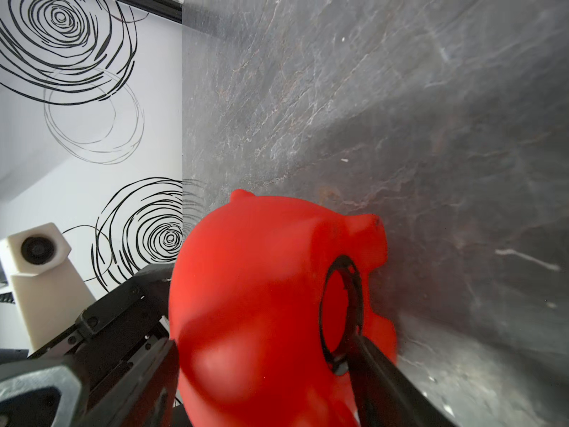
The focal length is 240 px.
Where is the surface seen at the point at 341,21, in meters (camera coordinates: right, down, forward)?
(0.036, -0.115, 0.157)

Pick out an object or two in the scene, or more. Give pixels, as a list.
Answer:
- black belly ring (350,268)

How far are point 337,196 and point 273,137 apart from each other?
95mm

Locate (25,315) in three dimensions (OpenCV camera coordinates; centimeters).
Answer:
(-18.2, 6.7, 15.1)

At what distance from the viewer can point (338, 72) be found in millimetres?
160

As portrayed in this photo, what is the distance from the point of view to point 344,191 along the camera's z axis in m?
0.156

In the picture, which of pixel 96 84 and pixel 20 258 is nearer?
pixel 20 258

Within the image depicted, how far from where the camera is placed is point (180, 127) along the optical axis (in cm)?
60.6

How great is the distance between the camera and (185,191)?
526 millimetres

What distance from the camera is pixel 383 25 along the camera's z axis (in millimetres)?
134

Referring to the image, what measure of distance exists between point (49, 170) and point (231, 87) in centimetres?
46.6

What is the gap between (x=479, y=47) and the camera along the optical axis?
101 mm

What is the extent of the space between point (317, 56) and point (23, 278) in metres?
0.259

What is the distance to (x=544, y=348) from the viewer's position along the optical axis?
0.088 meters

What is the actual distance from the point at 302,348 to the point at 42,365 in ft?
0.413

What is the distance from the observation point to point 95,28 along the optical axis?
504 mm

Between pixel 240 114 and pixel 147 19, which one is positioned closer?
pixel 240 114
